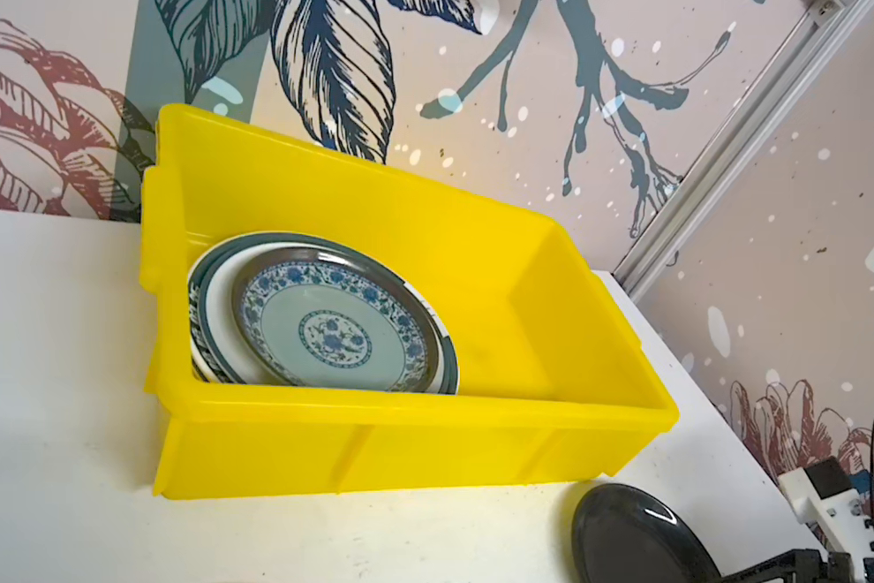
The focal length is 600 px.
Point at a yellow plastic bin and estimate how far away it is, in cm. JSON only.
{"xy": [546, 374], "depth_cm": 58.1}
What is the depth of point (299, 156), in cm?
45.0
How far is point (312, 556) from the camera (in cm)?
34.4
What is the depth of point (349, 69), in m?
0.48
